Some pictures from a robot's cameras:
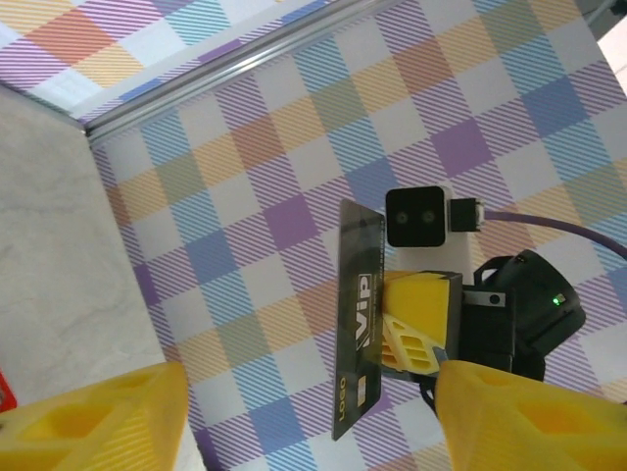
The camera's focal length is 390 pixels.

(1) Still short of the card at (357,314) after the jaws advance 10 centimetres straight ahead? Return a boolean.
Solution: False
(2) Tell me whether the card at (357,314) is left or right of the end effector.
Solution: Right.
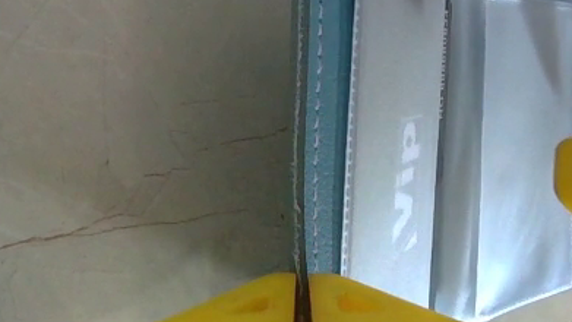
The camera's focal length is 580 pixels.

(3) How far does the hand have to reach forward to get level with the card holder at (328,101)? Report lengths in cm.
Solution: Approx. 2.6 centimetres.
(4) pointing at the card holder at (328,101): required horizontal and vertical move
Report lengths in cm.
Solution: 0.5 centimetres right; 2.4 centimetres up.
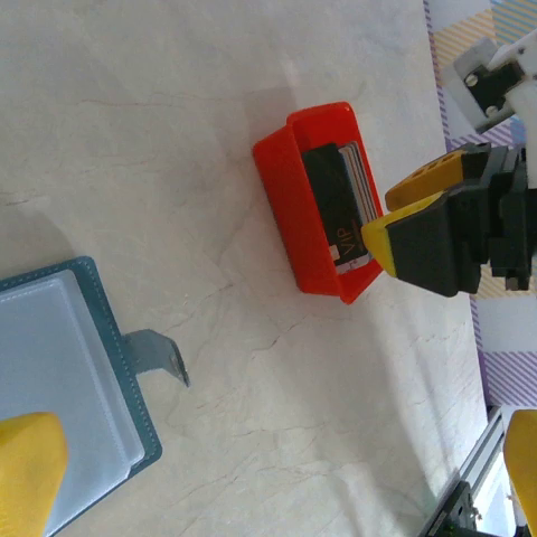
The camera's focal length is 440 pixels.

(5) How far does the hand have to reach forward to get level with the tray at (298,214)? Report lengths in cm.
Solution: Approx. 21.5 centimetres.
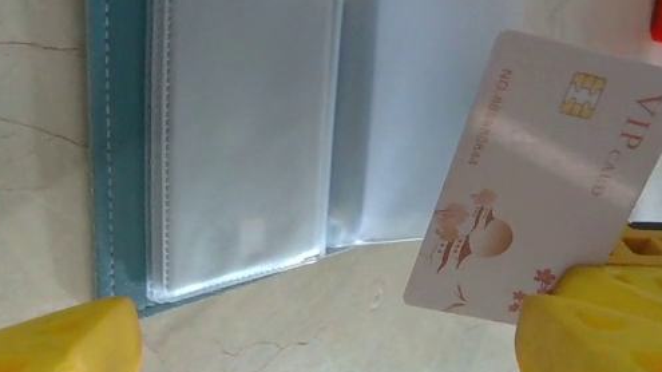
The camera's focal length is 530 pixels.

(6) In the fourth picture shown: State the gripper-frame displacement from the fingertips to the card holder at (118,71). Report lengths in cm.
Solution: 4.8 centimetres left; 3.0 centimetres up; 4.7 centimetres forward.
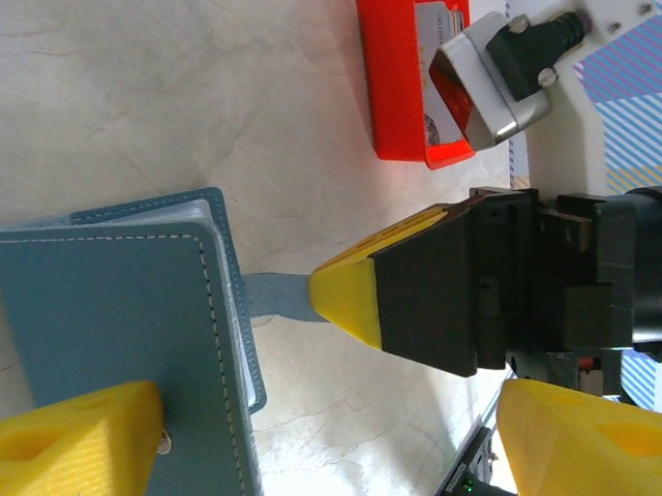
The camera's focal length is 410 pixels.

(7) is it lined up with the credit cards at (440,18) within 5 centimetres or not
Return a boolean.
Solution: False
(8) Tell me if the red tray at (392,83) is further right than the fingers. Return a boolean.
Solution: True
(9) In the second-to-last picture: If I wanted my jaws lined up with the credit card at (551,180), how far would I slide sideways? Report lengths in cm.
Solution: 6.2 centimetres right.
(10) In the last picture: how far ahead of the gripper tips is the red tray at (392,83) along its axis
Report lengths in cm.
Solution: Approx. 19.6 centimetres.
